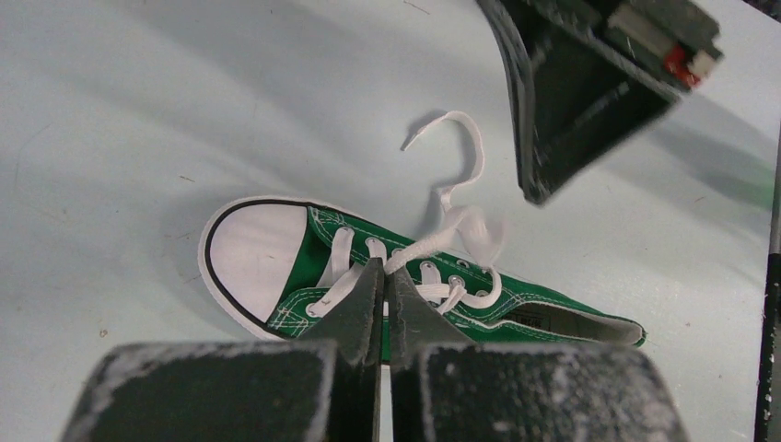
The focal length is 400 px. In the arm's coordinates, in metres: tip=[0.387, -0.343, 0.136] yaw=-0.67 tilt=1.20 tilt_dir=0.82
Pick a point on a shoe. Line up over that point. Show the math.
Shoe: pixel (285, 250)
Going straight down, the gripper lands at: (351, 304)
Gap right in the picture ≈ -0.043 m
Gap up in the picture ≈ 0.025 m
Picture right, in the arm's axes = (cos(yaw), sin(yaw)) = (cos(-0.67), sin(-0.67)) = (0.784, -0.621)
Picture up, in the arm's axes = (-sin(yaw), cos(yaw)) = (0.621, 0.784)
Move = gap right × picture right + gap up × picture up = -0.043 × (0.784, -0.621) + 0.025 × (0.621, 0.784) = (-0.018, 0.046) m
New position = tip + move = (0.387, -0.343) + (-0.018, 0.046) = (0.369, -0.297) m
Distance to move = √((-0.018)² + 0.046²) = 0.049 m
Lined up before the move (within 0.02 m)? 0.049 ≥ 0.02, so no
